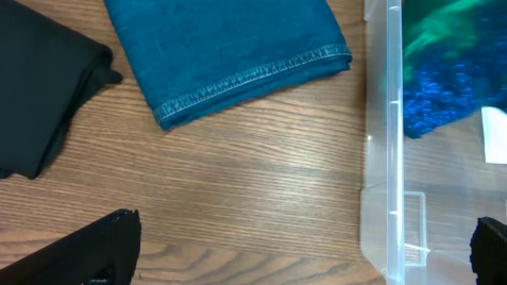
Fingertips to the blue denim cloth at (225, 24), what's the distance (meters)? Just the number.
0.285
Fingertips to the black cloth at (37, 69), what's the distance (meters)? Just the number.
0.343
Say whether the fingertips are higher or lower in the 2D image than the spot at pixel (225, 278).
higher
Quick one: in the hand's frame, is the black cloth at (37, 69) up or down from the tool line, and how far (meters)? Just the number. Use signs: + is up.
-0.037
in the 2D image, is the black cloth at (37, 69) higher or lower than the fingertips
higher
